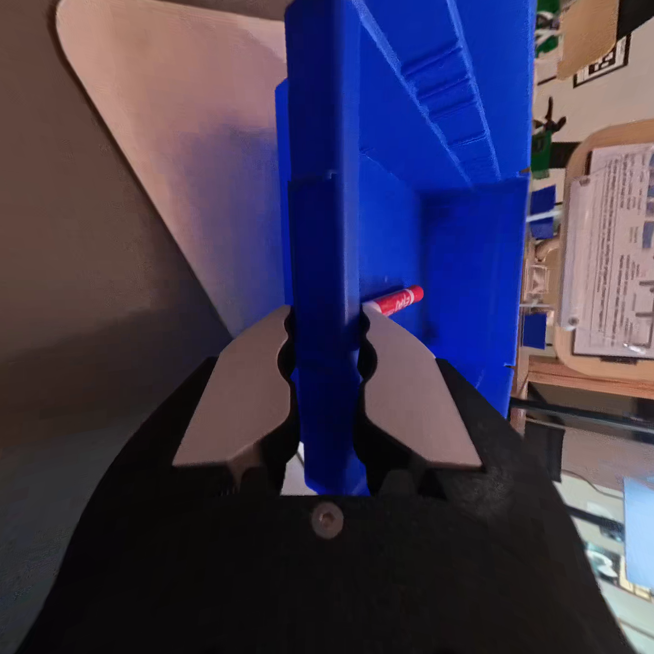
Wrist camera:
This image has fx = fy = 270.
(1) Of the two, the red marker at 400,300 and the white whiteboard at 170,106, which is closest to the camera? Answer in a sentence.
Solution: The white whiteboard is closer to the camera.
(2) What is the distance between the camera and the blue bin at 460,265? Report lengths in centimeters. Answer in a sentence.
Solution: The depth is 32.8 centimetres.
(3) Okay, point 274,227 versus point 91,335: which one's closer to the camera? Tell me briefly.
Solution: Point 91,335, by the look of it.
(4) Tell me the distance between the camera and point 646,294. Report lengths in centimeters. Answer in a sentence.
Solution: I'd estimate 36.9 centimetres.
(5) Compared with point 450,91, is point 500,182 farther from the camera? Return a boolean.
Solution: true
(6) How far does the camera sit from point 487,0? Report lengths in centimeters. Tell me briefly.
Solution: Maybe 11.1 centimetres.
(7) Point 326,242 is how far from the camera? Report lengths in centimeters. Tell me briefly.
Solution: Estimated at 10.8 centimetres.
